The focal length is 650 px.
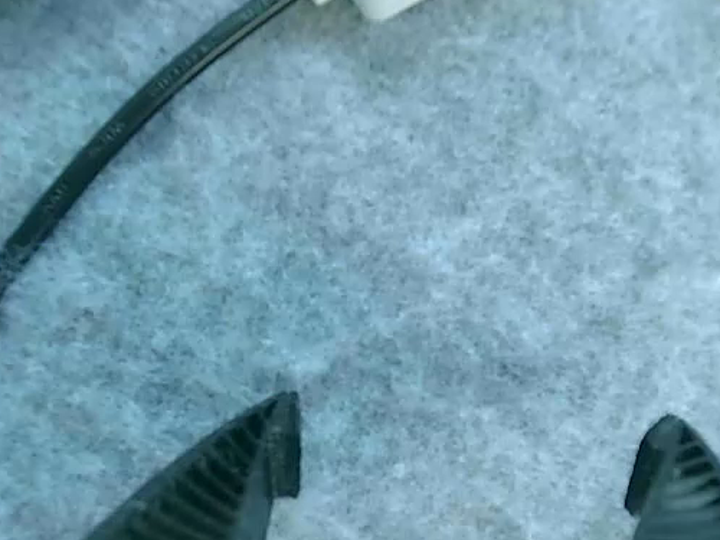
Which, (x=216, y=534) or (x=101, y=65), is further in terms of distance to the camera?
(x=101, y=65)

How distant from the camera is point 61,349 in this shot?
0.122m

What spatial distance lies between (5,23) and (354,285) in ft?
0.270

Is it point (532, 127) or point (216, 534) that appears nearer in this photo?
point (216, 534)

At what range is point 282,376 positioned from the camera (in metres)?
0.125

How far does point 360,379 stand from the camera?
12.5 centimetres

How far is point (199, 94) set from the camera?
12.6 cm

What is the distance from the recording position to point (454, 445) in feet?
0.414

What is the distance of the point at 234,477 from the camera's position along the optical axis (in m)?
0.098

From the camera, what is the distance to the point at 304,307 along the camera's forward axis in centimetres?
12.6

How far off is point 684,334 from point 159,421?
0.341ft

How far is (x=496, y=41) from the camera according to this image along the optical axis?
130 mm

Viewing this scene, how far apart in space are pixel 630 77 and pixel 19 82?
0.118m

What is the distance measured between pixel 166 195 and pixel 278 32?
38mm

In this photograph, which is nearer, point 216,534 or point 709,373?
point 216,534

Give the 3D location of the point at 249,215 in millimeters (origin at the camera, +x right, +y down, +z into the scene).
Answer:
(-21, -11, 125)

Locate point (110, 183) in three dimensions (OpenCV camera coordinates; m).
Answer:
(-0.047, -0.016, 0.124)

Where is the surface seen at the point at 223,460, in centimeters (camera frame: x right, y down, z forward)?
(-2.1, 3.0, 10.1)

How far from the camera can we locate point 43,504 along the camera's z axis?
0.397ft

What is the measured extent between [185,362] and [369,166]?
5.2 centimetres

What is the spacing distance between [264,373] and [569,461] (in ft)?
0.205
